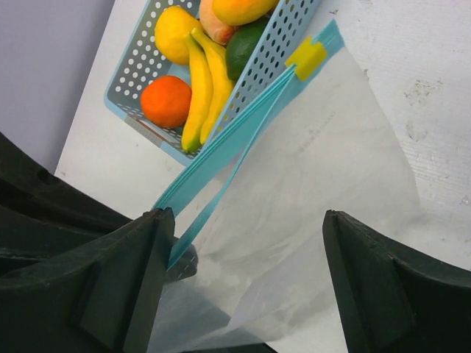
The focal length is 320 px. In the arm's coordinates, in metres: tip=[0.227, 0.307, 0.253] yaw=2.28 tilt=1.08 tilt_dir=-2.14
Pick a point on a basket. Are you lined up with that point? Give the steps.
Basket: pixel (144, 65)
Where the gripper would land if lowered straight down: (354, 217)
Error right in the image ≈ -0.293 m
Error up in the image ≈ 0.231 m
Image right, in the arm's axes = (cos(yaw), sin(yaw)) = (cos(2.28), sin(2.28)) = (-0.651, 0.759)
Image up, in the arm's axes = (-sin(yaw), cos(yaw)) = (-0.759, -0.651)
Move = error right × image right + error up × image up = -0.293 × (-0.651, 0.759) + 0.231 × (-0.759, -0.651) = (0.015, -0.373) m
Goal = tip + move = (0.227, 0.307) + (0.015, -0.373) = (0.242, -0.066) m
Length of the move = √(0.015² + (-0.373)²) = 0.373 m
Lined up (within 0.02 m)? 0.373 ≥ 0.02, so no
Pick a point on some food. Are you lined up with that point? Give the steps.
Food: pixel (241, 45)
Where the gripper would land if lowered straight down: (354, 217)
Error right in the image ≈ -0.111 m
Error up in the image ≈ 0.206 m
Image right, in the arm's axes = (cos(yaw), sin(yaw)) = (cos(2.28), sin(2.28)) = (-0.651, 0.759)
Image up, in the arm's axes = (-sin(yaw), cos(yaw)) = (-0.759, -0.651)
Move = error right × image right + error up × image up = -0.111 × (-0.651, 0.759) + 0.206 × (-0.759, -0.651) = (-0.084, -0.218) m
Goal = tip + move = (0.227, 0.307) + (-0.084, -0.218) = (0.143, 0.089) m
Length of the move = √((-0.084)² + (-0.218)²) = 0.234 m
Lined up (within 0.02 m)? 0.234 ≥ 0.02, so no
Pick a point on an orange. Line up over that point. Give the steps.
Orange: pixel (165, 95)
Where the gripper would land if lowered straight down: (354, 217)
Error right in the image ≈ -0.227 m
Error up in the image ≈ 0.163 m
Image right, in the arm's axes = (cos(yaw), sin(yaw)) = (cos(2.28), sin(2.28)) = (-0.651, 0.759)
Image up, in the arm's axes = (-sin(yaw), cos(yaw)) = (-0.759, -0.651)
Move = error right × image right + error up × image up = -0.227 × (-0.651, 0.759) + 0.163 × (-0.759, -0.651) = (0.024, -0.278) m
Goal = tip + move = (0.227, 0.307) + (0.024, -0.278) = (0.251, 0.029) m
Length of the move = √(0.024² + (-0.278)²) = 0.279 m
Lined up to begin with (within 0.02 m)? 0.279 ≥ 0.02, so no
